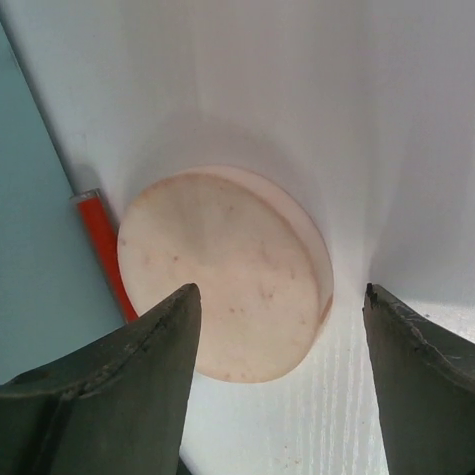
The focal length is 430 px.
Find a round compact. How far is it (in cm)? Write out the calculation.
Position in the image: (217, 232)
Edges: (147, 188), (309, 347)
Span in pixels = sqrt((309 - 147)^2 + (347 - 188)^2) = 227 px
Physical span ≈ 8.2 cm
Distance from the camera = focal length * physical span / span in pixels = 430 * 8.2 / 227 = 15.5 cm
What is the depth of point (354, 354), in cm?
16.2
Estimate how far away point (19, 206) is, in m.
0.164
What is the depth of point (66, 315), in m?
0.175
